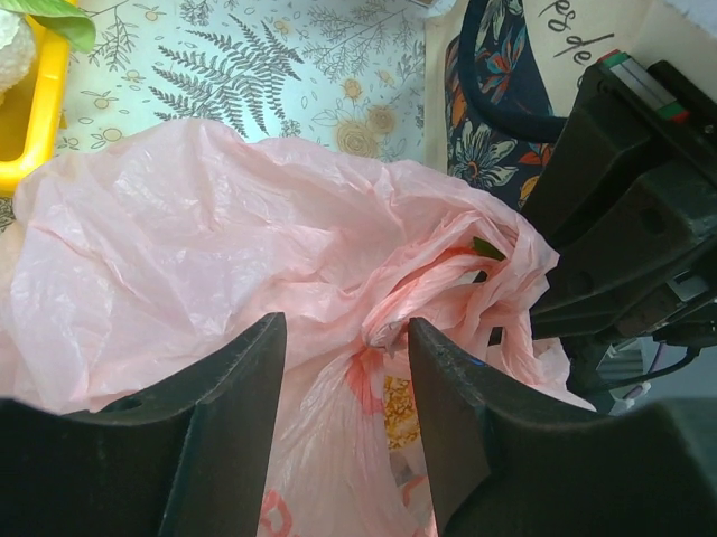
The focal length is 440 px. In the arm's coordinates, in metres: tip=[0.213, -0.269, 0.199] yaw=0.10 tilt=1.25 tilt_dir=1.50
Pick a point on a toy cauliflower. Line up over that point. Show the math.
Toy cauliflower: pixel (46, 17)
Spot straight below the gripper: (225, 372)
Error right in the image: about -0.130 m
Error up in the image: about 0.173 m
Image right, in the arm's axes = (cos(yaw), sin(yaw)) = (cos(0.10), sin(0.10)) = (0.995, 0.100)
Image up, in the arm's axes = (-sin(yaw), cos(yaw)) = (-0.100, 0.995)
Move = error right * image right + error up * image up = -0.130 * (0.995, 0.100) + 0.173 * (-0.100, 0.995) = (-0.147, 0.159) m
New position = tip + move = (0.213, -0.269) + (-0.147, 0.159) = (0.066, -0.110) m
Distance to move = sqrt((-0.147)^2 + 0.159^2) = 0.217 m
Lined up to begin with (within 0.02 m)? 0.217 >= 0.02, so no
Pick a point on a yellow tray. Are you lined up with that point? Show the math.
Yellow tray: pixel (30, 111)
Spot straight below the gripper: (225, 372)
Error right in the image: about -0.132 m
Error up in the image: about 0.130 m
Image right, in the arm's axes = (cos(yaw), sin(yaw)) = (cos(0.10), sin(0.10)) = (0.995, 0.100)
Image up, in the arm's axes = (-sin(yaw), cos(yaw)) = (-0.100, 0.995)
Move = error right * image right + error up * image up = -0.132 * (0.995, 0.100) + 0.130 * (-0.100, 0.995) = (-0.144, 0.116) m
New position = tip + move = (0.213, -0.269) + (-0.144, 0.116) = (0.069, -0.153) m
Distance to move = sqrt((-0.144)^2 + 0.116^2) = 0.185 m
Lined up (within 0.02 m)? 0.185 >= 0.02, so no
